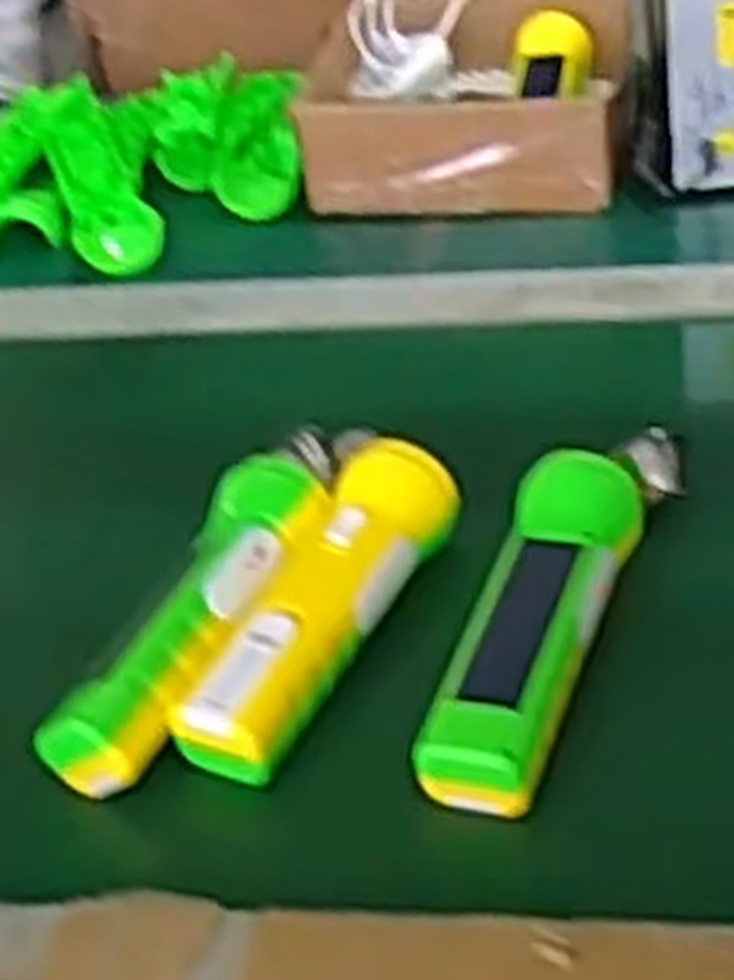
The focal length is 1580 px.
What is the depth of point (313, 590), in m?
0.640
